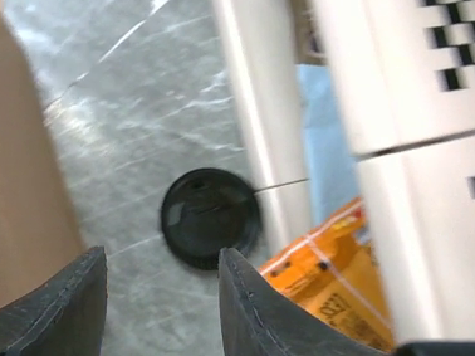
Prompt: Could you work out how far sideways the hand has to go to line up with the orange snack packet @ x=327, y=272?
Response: It comes to 12.9 centimetres to the right.

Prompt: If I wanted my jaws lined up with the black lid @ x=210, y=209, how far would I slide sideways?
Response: I'd say 3.2 centimetres to the right.

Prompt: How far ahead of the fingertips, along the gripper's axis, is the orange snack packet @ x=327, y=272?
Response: Approximately 13.6 centimetres.

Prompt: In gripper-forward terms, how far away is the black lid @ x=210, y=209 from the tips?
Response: Roughly 19.8 centimetres ahead of the tips.

